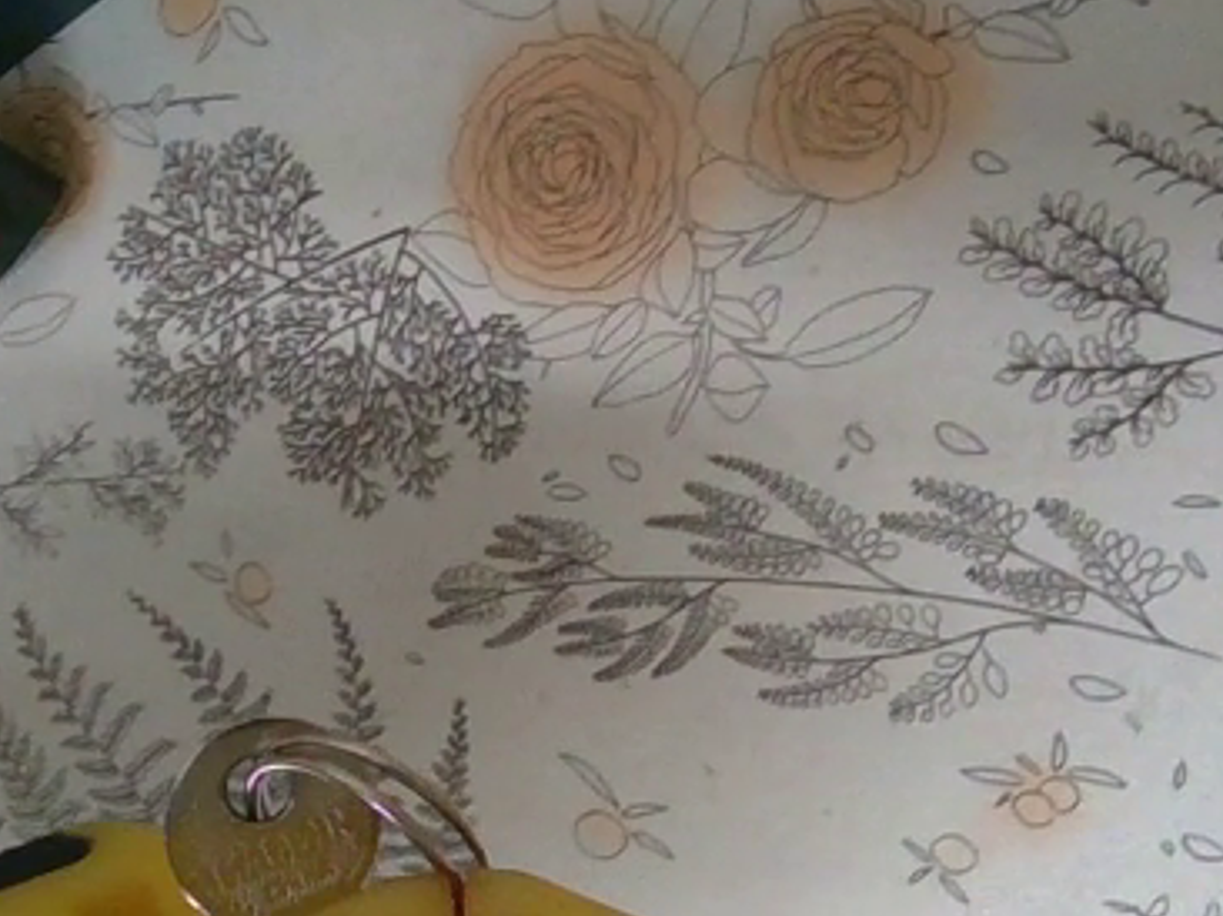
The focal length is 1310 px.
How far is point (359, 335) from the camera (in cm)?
21.7
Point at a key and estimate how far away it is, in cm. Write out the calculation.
Pixel: (248, 874)
Opposite edges: (180, 885), (333, 783)
Apparent size = √((333 − 180)² + (885 − 783)²) = 184 px
Actual size ≈ 1.5 cm
Depth = focal length × actual size ÷ apparent size = 1310 × 1.5 ÷ 184 = 10.7 cm
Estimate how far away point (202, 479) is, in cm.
23.5
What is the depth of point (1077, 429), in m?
0.170
